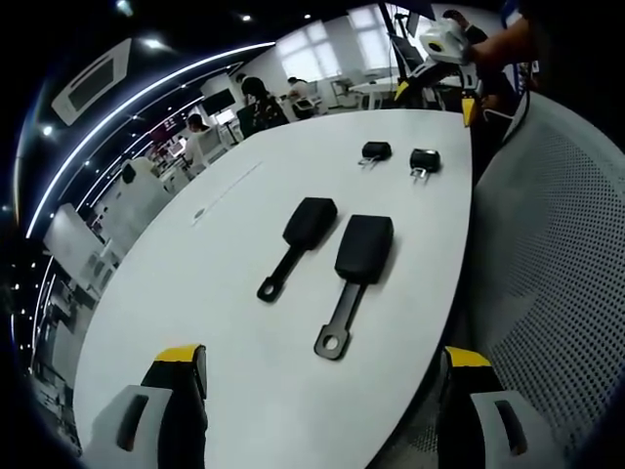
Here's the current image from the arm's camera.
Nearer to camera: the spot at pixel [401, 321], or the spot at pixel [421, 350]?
The spot at pixel [421, 350]
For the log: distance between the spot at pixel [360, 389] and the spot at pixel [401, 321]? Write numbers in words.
Three inches
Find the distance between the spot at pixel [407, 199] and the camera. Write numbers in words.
Eleven inches
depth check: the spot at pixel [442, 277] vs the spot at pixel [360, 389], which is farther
The spot at pixel [442, 277]
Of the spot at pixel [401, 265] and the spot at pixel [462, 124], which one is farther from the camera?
The spot at pixel [462, 124]
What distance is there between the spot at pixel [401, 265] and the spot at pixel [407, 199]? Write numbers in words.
Four inches
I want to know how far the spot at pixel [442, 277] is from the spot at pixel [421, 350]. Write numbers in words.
Three inches
